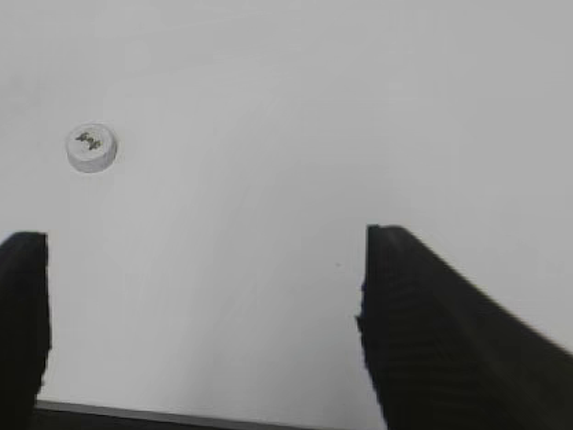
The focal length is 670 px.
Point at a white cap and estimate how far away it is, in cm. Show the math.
Location: (92, 146)
Edges: (66, 148), (116, 148)
Span in pixels = 116 - 66 = 50 px
Actual span: about 3.0 cm
Distance = focal length * actual span / span in pixels = 670 * 3.0 / 50 = 40.2 cm
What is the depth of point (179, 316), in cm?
36.3
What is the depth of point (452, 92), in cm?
46.3
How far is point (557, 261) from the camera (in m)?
0.39
